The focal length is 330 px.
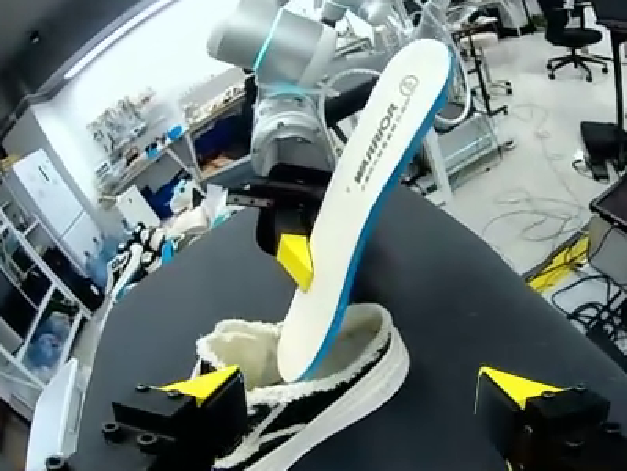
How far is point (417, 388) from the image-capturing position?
0.232 metres

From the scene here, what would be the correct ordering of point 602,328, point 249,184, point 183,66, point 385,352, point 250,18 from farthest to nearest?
1. point 183,66
2. point 602,328
3. point 250,18
4. point 249,184
5. point 385,352

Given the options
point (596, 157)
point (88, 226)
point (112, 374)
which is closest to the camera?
point (112, 374)

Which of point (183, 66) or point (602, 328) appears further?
point (183, 66)

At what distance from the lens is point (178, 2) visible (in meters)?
3.388

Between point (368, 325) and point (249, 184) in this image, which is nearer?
point (368, 325)

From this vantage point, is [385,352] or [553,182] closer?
[385,352]

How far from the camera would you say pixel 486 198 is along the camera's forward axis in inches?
59.44

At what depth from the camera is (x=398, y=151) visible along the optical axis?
0.158 metres

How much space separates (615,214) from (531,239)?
56.1 centimetres

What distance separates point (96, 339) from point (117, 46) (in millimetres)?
3702

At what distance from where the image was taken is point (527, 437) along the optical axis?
0.179 ft

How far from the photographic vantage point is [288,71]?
15.04 inches

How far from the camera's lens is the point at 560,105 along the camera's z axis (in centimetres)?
188.0

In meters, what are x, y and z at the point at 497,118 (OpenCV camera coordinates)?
(1.329, -0.903, 2.089)

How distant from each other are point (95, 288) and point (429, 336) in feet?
12.663

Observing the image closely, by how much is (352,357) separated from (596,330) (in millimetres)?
881

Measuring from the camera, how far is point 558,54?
8.950 feet

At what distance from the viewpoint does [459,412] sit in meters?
0.199

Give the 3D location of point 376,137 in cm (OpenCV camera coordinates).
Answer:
(3.4, -5.6, 17.9)

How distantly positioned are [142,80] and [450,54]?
4863mm

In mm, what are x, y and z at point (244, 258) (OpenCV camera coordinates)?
(-112, 36, 529)

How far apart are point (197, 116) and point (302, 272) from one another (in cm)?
432.4
